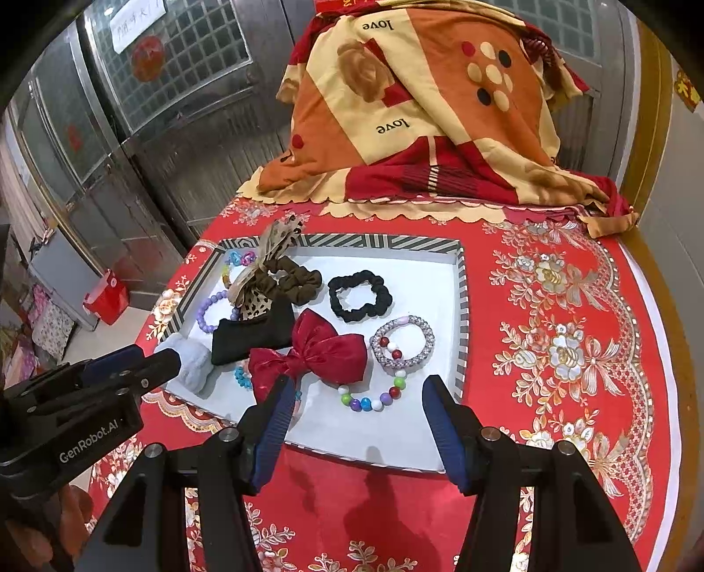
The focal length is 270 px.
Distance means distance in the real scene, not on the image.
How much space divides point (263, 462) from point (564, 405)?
0.835ft

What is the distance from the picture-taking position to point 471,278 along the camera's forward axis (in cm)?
28.8

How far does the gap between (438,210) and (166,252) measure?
1.327 meters

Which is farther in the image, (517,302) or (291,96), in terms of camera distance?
(291,96)

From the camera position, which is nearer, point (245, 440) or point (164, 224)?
point (245, 440)

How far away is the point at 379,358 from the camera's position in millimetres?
243

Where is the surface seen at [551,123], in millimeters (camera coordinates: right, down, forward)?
(392, -376, 331)

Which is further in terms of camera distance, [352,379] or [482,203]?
[482,203]

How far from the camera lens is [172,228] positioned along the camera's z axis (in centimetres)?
101.5

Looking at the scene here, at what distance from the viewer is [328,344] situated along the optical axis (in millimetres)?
236

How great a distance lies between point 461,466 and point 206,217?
119.8 centimetres

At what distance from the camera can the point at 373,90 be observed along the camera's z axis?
360 millimetres

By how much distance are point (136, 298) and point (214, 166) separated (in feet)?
5.729

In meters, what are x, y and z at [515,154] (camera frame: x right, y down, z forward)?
(0.251, -0.249, 0.318)

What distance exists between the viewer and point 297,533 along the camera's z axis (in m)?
0.169

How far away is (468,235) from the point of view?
1.078 ft

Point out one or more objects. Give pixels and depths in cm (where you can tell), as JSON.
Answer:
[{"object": "silver hair tie", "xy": [423, 339]}, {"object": "red bow", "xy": [317, 348], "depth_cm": 23.6}, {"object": "black scrunchie", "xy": [381, 299], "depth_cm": 27.4}, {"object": "coloured bead bracelet", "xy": [365, 405]}]

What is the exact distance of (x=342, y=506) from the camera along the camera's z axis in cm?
18.1
